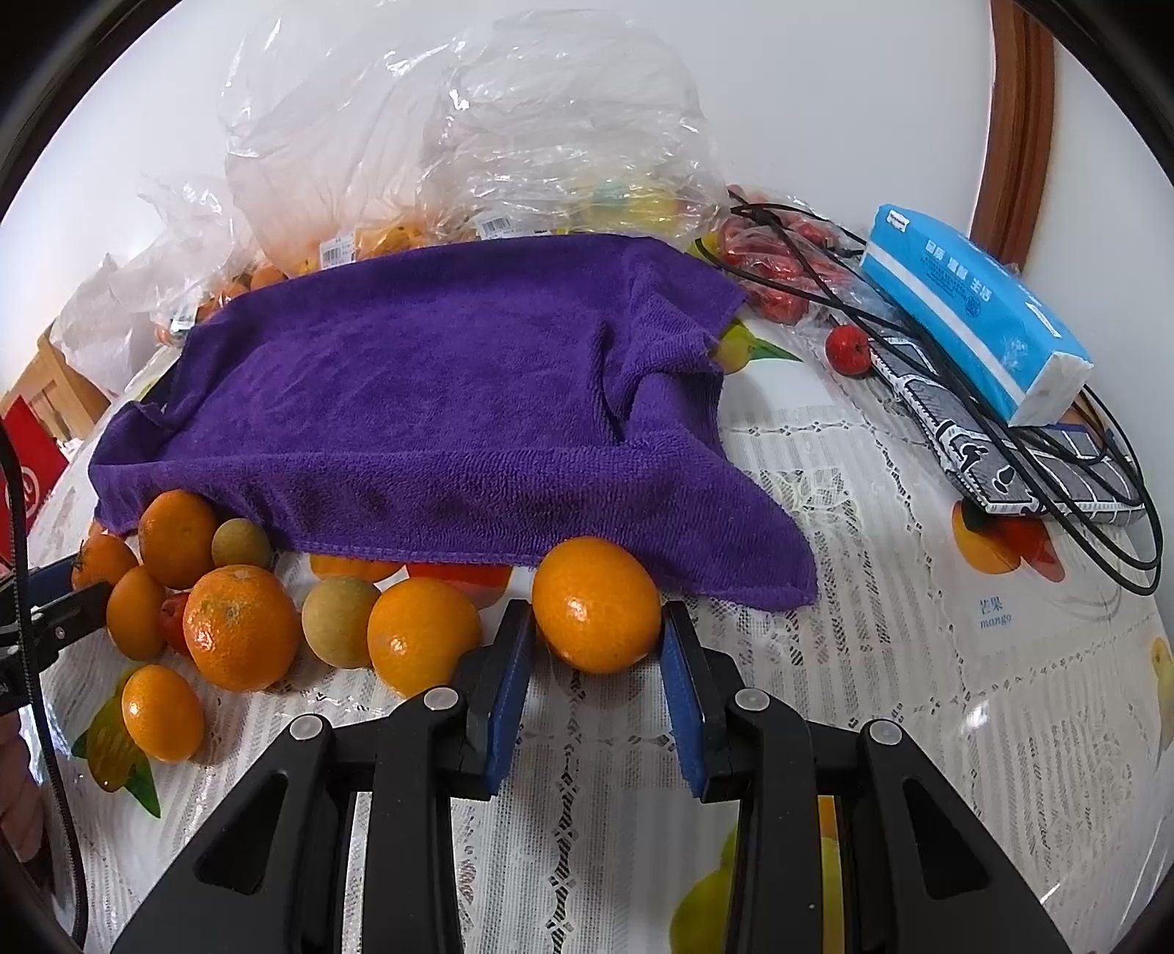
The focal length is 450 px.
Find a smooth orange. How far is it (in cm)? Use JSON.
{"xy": [596, 606], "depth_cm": 10.4}
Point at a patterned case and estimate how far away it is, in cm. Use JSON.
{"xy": [976, 456], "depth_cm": 13.9}
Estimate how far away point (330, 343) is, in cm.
24.3
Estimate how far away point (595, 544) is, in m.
0.118
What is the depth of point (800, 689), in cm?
11.1
